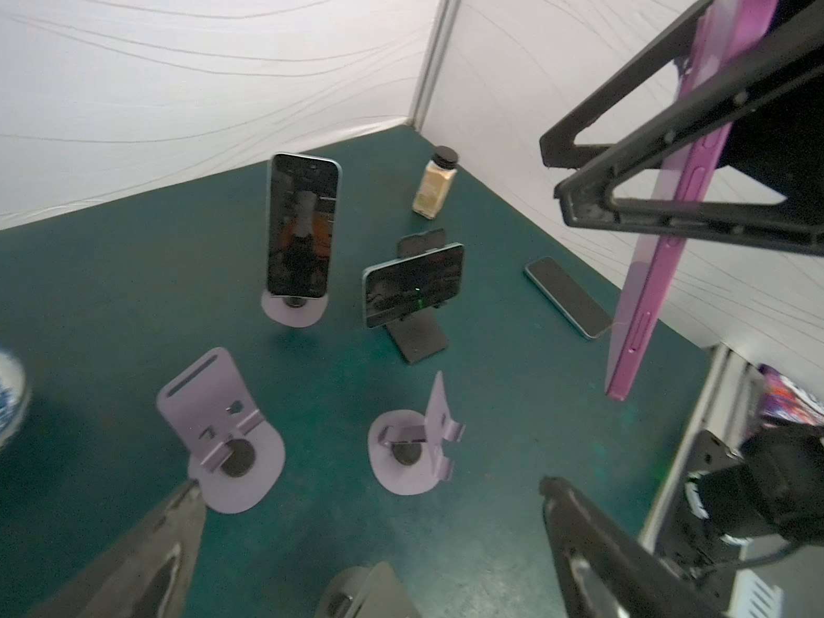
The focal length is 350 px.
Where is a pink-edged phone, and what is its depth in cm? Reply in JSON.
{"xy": [735, 22], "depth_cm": 9.7}
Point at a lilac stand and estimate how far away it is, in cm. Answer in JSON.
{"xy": [206, 403], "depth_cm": 27.5}
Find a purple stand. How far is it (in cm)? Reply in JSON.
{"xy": [303, 316], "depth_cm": 45.3}
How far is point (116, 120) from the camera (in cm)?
45.5
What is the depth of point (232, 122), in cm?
56.2
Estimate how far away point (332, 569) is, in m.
0.308
